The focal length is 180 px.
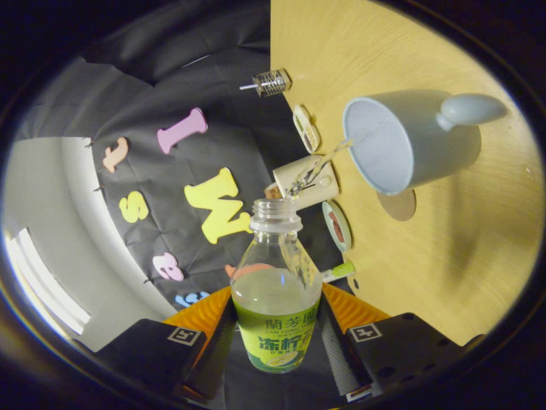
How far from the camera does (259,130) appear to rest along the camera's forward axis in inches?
28.51

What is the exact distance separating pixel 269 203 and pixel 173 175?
89.6cm

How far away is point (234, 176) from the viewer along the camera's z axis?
0.800 meters

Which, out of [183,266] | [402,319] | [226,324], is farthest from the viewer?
[183,266]

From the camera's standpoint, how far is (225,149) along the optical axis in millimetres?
764

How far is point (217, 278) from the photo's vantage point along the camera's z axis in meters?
0.997

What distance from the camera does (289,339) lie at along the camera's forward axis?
94 millimetres

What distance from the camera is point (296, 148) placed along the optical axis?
28.91 inches

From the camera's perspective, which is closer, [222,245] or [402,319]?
[402,319]

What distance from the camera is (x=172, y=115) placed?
2.375 ft

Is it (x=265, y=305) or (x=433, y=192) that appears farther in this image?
(x=433, y=192)

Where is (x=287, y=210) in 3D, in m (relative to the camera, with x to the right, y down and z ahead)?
(0.009, 0.004, 0.112)

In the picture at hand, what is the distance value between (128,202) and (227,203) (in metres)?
0.687

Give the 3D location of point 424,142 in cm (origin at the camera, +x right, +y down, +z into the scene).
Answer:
(8.1, -3.9, 6.7)

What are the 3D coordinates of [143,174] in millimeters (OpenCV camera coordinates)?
(-740, -203, 835)

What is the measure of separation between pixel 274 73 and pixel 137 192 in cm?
97.2

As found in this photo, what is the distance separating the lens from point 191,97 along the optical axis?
0.687 meters

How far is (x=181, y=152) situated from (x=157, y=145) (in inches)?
7.19

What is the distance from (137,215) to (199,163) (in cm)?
57.6

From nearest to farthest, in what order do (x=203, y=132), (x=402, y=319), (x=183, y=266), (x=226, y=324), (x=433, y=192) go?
1. (x=402, y=319)
2. (x=226, y=324)
3. (x=433, y=192)
4. (x=203, y=132)
5. (x=183, y=266)

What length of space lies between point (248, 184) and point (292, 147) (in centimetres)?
27.0

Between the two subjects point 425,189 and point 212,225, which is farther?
point 212,225

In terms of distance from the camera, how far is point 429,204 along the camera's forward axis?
7.29 inches
